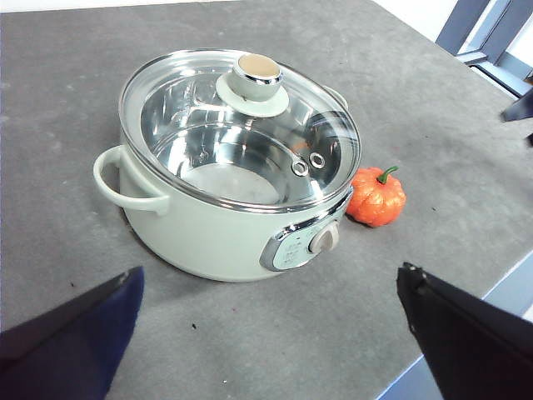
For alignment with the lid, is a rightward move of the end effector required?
no
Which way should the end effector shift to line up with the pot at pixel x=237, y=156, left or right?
left
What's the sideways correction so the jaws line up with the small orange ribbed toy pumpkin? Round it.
right by 5 inches
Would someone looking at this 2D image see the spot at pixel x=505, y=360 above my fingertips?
no
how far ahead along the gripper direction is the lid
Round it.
9 inches
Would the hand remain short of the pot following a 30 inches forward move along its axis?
no
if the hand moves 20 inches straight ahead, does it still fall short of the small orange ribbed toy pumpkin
no
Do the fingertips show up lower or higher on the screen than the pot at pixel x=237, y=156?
lower
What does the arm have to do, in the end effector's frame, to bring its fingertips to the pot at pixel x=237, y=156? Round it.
left by 2 inches, down by 2 inches and forward by 15 inches
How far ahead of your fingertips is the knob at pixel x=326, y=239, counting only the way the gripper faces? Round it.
9 inches
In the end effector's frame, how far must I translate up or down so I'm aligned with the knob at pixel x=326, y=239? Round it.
down by 4 inches
